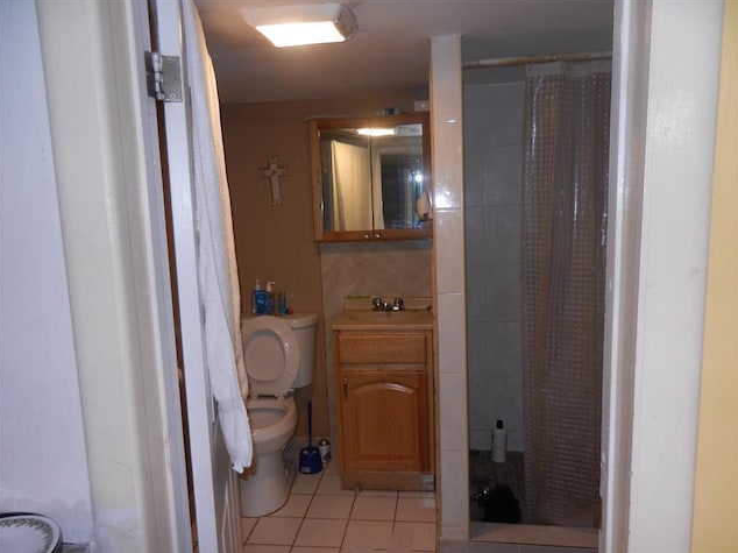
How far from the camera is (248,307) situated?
267cm

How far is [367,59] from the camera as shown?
1.92 meters

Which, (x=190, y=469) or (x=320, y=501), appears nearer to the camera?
(x=190, y=469)

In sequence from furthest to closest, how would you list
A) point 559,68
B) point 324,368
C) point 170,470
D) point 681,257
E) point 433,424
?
1. point 324,368
2. point 433,424
3. point 559,68
4. point 170,470
5. point 681,257

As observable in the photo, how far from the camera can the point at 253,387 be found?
246 cm

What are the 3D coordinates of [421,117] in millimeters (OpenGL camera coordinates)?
(268, 808, -2414)

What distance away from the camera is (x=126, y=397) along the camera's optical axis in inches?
28.2

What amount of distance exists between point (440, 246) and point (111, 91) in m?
1.28

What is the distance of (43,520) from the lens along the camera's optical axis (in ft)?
2.44

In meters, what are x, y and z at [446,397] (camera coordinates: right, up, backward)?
(0.30, -0.47, -1.86)

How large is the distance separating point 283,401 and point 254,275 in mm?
718

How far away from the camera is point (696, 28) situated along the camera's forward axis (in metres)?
0.61

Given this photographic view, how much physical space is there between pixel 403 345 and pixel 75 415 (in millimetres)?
1604

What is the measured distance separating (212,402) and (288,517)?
1.55 metres

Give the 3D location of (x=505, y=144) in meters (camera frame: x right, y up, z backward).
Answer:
(0.69, 0.67, -2.42)

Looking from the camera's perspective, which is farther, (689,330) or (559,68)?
(559,68)

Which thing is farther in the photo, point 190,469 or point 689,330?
point 190,469

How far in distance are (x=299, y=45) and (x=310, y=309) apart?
138 cm

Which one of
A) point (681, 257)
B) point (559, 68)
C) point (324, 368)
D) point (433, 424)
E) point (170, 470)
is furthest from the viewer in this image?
point (324, 368)

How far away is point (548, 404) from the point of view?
1.99 m

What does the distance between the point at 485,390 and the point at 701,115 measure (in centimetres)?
214

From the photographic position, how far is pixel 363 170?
99.5 inches

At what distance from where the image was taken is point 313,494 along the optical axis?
7.84 feet
